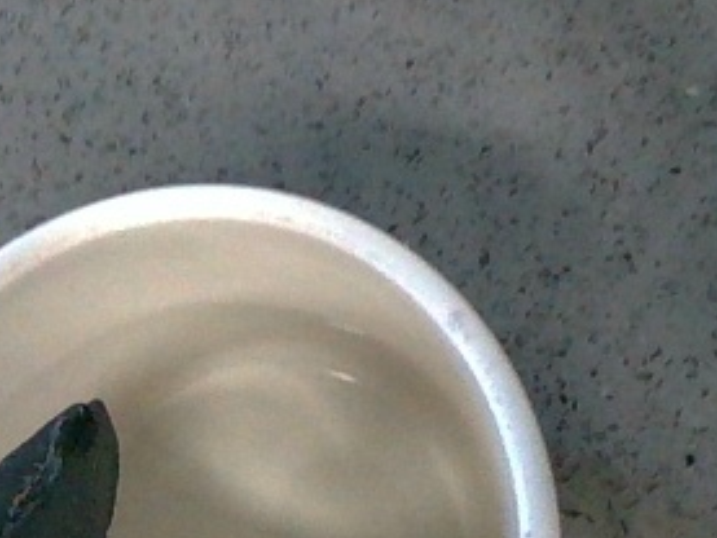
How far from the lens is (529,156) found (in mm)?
244

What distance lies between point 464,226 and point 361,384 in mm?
44

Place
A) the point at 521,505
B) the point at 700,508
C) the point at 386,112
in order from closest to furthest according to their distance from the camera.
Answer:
the point at 521,505
the point at 700,508
the point at 386,112

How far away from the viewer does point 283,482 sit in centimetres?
22.6

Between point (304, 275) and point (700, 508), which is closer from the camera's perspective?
point (304, 275)

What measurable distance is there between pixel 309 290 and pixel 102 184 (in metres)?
0.097

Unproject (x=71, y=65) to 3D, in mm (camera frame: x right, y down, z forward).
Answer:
(-71, -51, 257)

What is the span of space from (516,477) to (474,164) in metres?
0.118

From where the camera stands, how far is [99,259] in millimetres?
158

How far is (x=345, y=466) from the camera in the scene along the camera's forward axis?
226 millimetres

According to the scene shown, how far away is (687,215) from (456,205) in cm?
5.4

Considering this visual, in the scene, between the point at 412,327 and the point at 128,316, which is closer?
the point at 412,327

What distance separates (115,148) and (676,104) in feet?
0.447

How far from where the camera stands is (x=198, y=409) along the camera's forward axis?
231mm

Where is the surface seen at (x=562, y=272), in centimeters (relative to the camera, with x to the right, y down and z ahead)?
(4.7, 0.1, 23.5)

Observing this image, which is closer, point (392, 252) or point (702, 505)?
point (392, 252)

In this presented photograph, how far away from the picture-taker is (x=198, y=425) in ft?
0.755

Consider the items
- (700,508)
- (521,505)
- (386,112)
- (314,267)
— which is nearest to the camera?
(521,505)

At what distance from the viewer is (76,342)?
17.0 cm

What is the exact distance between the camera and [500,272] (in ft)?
0.775

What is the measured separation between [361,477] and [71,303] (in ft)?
0.284

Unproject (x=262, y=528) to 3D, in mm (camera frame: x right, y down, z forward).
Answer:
(-20, 55, 224)

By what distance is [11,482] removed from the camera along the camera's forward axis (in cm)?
9.0
